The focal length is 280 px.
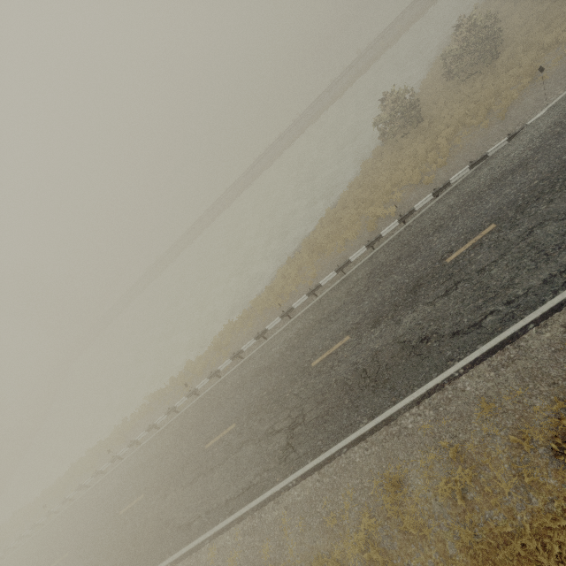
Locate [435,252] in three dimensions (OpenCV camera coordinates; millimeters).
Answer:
(6679, -1336, 12391)

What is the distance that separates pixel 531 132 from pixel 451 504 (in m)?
15.3

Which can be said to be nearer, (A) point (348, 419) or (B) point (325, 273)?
(A) point (348, 419)

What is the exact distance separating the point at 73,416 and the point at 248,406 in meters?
32.2

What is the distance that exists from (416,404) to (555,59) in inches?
741

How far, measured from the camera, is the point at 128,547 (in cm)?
1448

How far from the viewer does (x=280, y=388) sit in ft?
45.2

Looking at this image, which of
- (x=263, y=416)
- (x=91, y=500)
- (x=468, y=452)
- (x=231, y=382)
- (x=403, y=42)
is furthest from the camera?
(x=403, y=42)

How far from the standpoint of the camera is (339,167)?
2505 cm

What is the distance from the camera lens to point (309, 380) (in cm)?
1294

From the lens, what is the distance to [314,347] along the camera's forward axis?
547 inches

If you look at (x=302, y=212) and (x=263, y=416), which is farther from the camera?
(x=302, y=212)

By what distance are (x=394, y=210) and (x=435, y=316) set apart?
7.16 m

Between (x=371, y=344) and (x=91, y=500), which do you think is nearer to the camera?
(x=371, y=344)

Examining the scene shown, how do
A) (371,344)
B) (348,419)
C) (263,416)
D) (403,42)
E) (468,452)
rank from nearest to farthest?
(468,452), (348,419), (371,344), (263,416), (403,42)

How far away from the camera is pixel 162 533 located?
13.6 m

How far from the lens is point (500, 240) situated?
10781 mm

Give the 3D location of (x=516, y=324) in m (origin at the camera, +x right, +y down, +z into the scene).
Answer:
(7.40, 1.31, 8.99)

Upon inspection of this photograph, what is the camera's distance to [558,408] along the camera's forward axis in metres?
7.40

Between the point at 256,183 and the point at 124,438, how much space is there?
32342 mm
